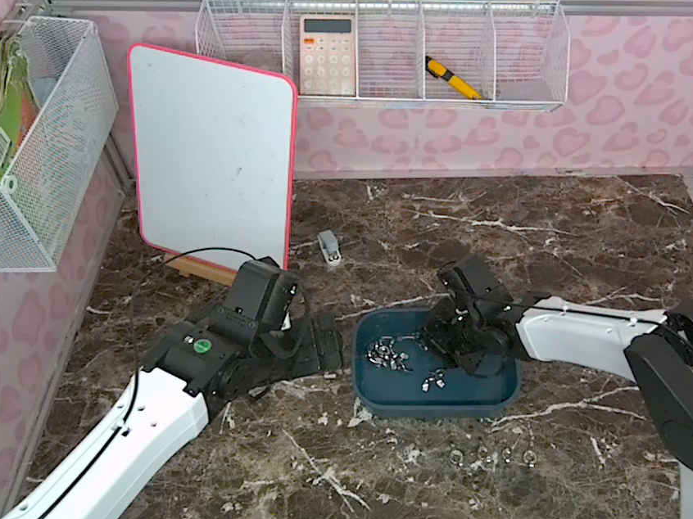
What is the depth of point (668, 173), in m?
1.249
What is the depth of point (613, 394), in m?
0.934
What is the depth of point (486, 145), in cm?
122.0
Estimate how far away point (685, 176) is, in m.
1.254
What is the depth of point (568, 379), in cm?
94.9
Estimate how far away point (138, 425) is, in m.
0.485
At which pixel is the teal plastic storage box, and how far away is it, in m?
(397, 372), 0.958 m
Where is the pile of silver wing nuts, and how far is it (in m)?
(382, 352), 0.970 m
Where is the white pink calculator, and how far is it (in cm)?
(328, 42), 96.3 cm
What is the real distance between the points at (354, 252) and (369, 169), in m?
0.225
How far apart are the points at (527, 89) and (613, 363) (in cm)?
54.2
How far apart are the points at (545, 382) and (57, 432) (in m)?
0.735
